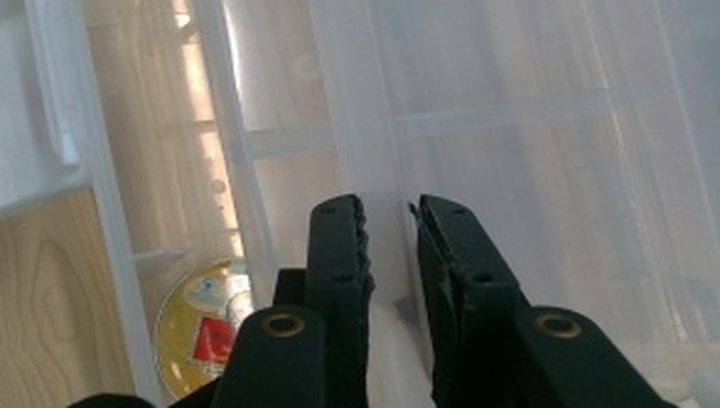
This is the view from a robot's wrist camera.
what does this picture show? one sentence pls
It's a wrist-camera view of a black gripper over clear plastic bins, with a round yellow-and-red item at the lower left and a wood-grain surface on the left.
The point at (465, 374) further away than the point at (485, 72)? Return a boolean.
False
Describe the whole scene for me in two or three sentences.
A black two-jaw gripper points into a translucent plastic container with divided sections. At the lower left, a round gold-coloured item with a red patch is partly hidden behind the gripper. A light wood-grain surface shows on the left side.
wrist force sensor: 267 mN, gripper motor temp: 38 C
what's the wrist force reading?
The wrist force sensor reads 267 mN.
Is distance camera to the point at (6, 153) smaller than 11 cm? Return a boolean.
False
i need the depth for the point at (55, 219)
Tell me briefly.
22.8 cm, roughly.
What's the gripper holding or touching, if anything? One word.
Nothing
